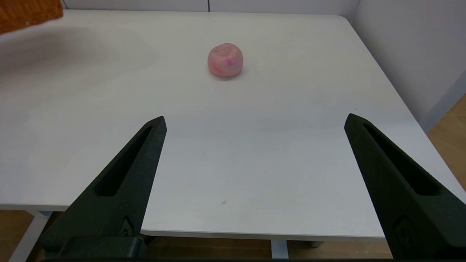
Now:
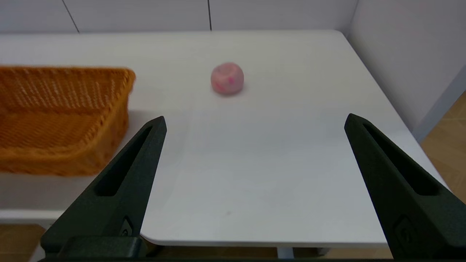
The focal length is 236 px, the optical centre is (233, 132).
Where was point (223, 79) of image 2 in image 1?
[221, 61]
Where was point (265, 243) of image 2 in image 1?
[262, 235]
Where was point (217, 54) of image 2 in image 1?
[216, 35]
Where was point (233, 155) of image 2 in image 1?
[229, 141]
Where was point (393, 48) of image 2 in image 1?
[401, 35]
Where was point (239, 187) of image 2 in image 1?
[235, 175]
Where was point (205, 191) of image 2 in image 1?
[198, 179]
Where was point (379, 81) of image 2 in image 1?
[384, 70]
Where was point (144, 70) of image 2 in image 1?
[137, 50]
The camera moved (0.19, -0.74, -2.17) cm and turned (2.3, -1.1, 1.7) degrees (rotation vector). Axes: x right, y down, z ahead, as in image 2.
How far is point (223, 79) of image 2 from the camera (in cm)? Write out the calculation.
Same point in image 1: (221, 61)
Lens distortion: small
With the camera's turn undone = (221, 61) rotated by (-2.3, 1.1, -1.7) degrees = (224, 72)
Disparity in y = 72 - 79 = -7 px, too small to triangulate
Estimated depth ~ 40.7 cm
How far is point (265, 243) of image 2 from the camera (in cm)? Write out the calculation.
Same point in image 1: (262, 235)
Lens distortion: small
With the camera's turn undone = (262, 235) rotated by (-2.3, 1.1, -1.7) degrees = (270, 246)
Disparity in x = 270 - 265 = 5 px, too small to triangulate
Estimated depth ~ 23.9 cm
